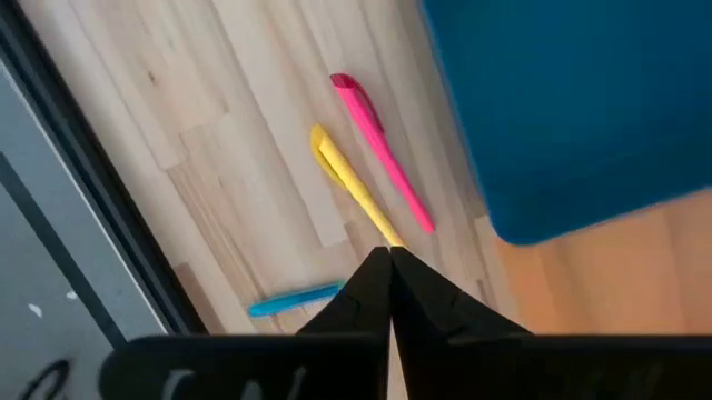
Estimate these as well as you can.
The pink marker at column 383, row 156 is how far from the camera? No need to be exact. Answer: 264mm.
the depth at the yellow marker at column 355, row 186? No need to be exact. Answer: 272mm.
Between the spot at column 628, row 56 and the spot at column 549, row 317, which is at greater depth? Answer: The spot at column 549, row 317.
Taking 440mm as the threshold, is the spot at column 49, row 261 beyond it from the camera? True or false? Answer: False.
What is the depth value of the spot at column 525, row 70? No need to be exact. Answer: 244mm.
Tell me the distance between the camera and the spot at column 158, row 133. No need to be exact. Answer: 274mm.
